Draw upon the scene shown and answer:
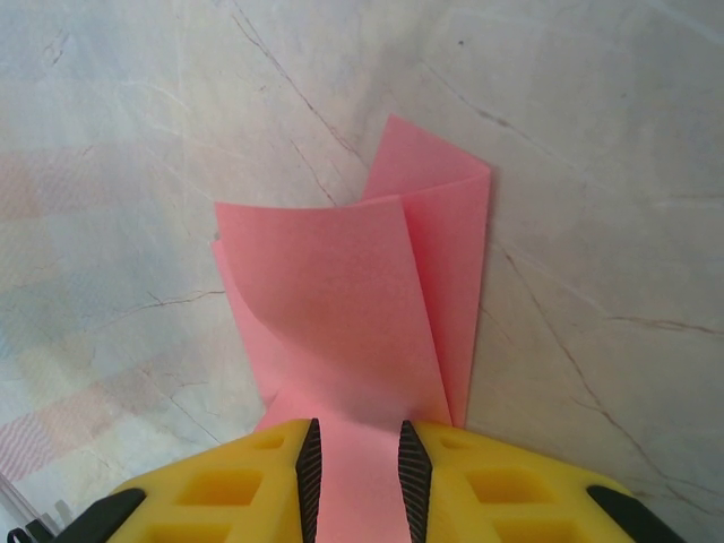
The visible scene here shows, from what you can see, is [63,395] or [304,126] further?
[63,395]

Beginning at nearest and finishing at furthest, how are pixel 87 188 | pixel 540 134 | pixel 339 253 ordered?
pixel 540 134, pixel 339 253, pixel 87 188

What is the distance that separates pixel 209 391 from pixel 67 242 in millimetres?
90

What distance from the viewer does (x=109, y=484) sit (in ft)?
0.796

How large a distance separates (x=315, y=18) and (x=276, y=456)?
74mm

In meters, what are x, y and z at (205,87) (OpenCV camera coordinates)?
(-0.033, -0.041, 0.098)

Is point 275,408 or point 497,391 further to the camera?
point 275,408

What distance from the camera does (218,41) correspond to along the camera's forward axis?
3.57 inches

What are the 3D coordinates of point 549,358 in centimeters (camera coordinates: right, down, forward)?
(3.0, 1.3, 6.9)

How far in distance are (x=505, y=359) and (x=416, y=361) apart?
0.052 ft

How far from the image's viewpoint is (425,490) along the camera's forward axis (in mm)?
73

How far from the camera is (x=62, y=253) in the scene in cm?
18.0

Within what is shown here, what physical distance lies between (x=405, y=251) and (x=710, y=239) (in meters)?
0.041

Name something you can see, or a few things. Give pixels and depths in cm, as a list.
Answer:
- plane (339, 294): 8.6 cm

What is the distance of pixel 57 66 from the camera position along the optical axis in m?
0.135

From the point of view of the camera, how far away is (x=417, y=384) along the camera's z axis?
0.274 ft

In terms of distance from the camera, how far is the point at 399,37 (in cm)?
6.8

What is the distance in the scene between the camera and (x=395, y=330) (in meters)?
0.082
